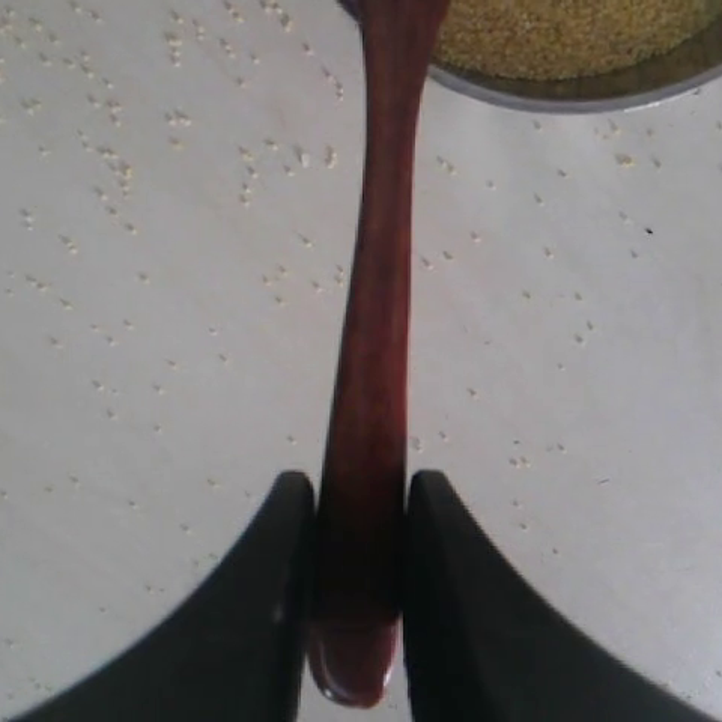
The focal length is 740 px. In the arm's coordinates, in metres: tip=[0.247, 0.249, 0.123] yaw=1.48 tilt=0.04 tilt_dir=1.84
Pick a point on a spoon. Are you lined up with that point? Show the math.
Spoon: pixel (355, 609)
Going straight down, the gripper lands at: (361, 526)
Error right in the image ≈ -0.001 m
Error up in the image ≈ -0.001 m
Image right, in the arm's axes = (cos(yaw), sin(yaw)) = (cos(1.48), sin(1.48)) = (0.091, 0.996)
Image up, in the arm's axes = (-sin(yaw), cos(yaw)) = (-0.996, 0.091)
Move = error right × image right + error up × image up = -0.001 × (0.091, 0.996) + (-0.001) × (-0.996, 0.091) = (0.001, -0.001) m
Goal = tip + move = (0.247, 0.249) + (0.001, -0.001) = (0.248, 0.248) m
Length of the move = √(0.001² + (-0.001)²) = 0.001 m
Lined up (within 0.02 m)? 0.001 < 0.02, so yes
